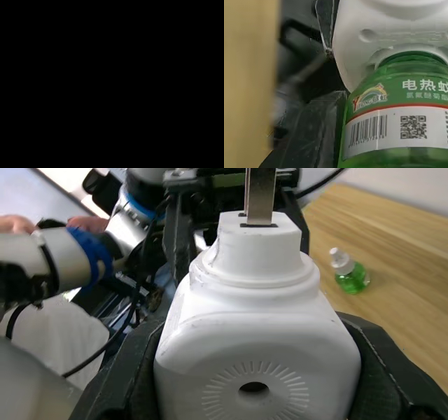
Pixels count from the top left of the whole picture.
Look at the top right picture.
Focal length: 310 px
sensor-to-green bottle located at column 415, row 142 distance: 65 mm
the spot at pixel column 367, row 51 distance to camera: 97 mm
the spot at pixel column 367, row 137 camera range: 71 mm
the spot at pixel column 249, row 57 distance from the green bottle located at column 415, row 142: 409 mm
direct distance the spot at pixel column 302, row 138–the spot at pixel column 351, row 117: 15 mm
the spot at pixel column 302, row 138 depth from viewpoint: 70 mm
